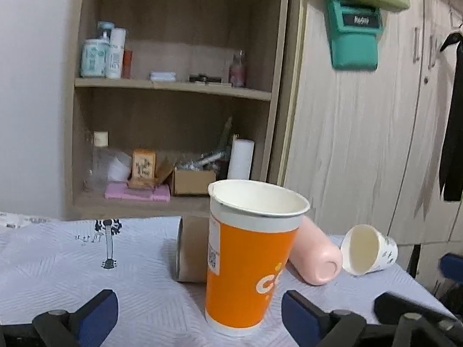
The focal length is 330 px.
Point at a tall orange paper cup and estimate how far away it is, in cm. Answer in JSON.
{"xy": [254, 218], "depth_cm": 24.6}
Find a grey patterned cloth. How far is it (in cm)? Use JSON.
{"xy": [161, 338], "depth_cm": 29.1}
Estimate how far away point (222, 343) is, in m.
0.293
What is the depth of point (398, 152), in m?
0.767
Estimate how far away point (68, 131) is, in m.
0.704
